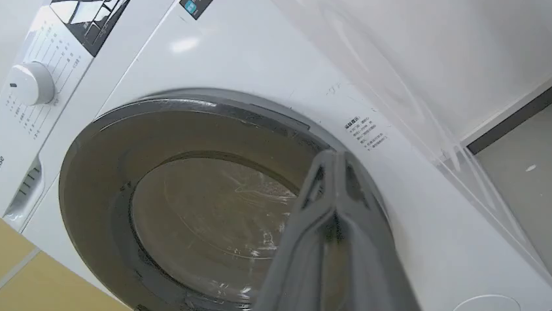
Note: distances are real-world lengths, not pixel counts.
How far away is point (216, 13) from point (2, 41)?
96.7cm

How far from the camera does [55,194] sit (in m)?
0.589

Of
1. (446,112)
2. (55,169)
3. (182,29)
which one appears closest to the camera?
(182,29)

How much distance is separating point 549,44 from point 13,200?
1190 mm

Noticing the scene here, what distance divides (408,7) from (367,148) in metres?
0.527

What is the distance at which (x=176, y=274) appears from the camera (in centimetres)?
60.3

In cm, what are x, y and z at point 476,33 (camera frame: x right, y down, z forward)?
(48.8, -30.0, 70.7)

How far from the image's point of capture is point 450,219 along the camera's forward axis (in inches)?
16.06

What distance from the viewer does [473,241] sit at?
16.46 inches

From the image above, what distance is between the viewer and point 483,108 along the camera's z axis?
791mm

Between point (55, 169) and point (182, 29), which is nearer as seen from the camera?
point (182, 29)

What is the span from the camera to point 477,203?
415mm

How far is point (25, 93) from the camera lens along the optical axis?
47.7cm

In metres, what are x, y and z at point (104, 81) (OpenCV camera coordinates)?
(-0.218, -0.096, 0.448)

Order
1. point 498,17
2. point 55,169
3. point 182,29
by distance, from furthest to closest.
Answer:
point 498,17 → point 55,169 → point 182,29

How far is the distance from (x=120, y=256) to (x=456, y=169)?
55.6 cm

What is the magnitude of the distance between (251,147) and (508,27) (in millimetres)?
721

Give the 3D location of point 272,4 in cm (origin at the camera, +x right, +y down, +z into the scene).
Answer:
(-0.4, -15.5, 32.8)

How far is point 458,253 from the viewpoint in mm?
435

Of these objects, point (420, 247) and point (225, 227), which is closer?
point (420, 247)

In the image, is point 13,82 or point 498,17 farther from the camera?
point 498,17

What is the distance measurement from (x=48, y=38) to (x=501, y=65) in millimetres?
910

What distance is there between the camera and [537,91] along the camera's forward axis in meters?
0.731
